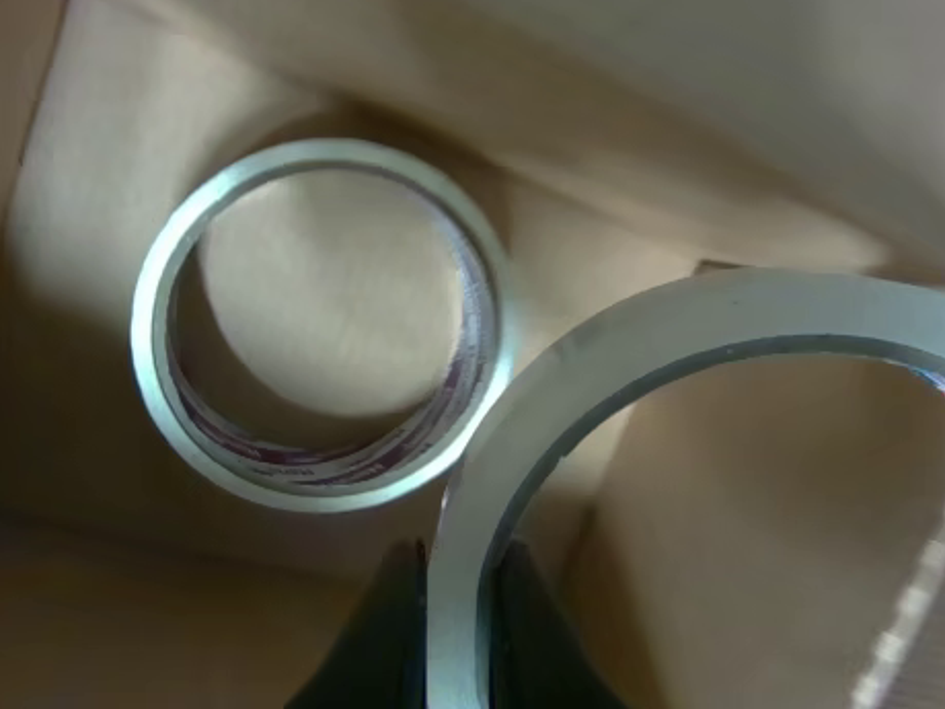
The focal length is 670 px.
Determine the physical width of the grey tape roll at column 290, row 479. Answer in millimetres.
Maybe 91 mm.

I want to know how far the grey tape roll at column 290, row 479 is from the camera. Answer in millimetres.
The camera is 169 mm from the grey tape roll at column 290, row 479.

